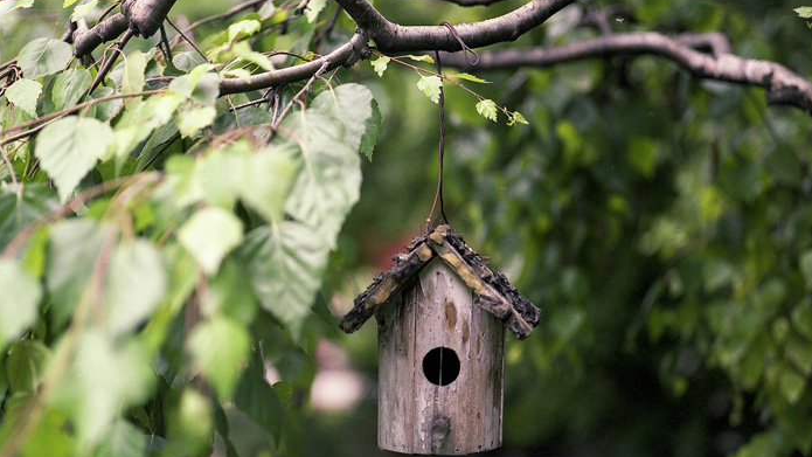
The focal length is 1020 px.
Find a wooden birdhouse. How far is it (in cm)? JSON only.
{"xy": [442, 346], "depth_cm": 94.5}
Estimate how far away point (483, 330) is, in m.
0.954
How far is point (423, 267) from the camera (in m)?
0.935
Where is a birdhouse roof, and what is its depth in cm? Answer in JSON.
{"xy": [463, 267], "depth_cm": 92.1}
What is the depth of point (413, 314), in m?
0.955
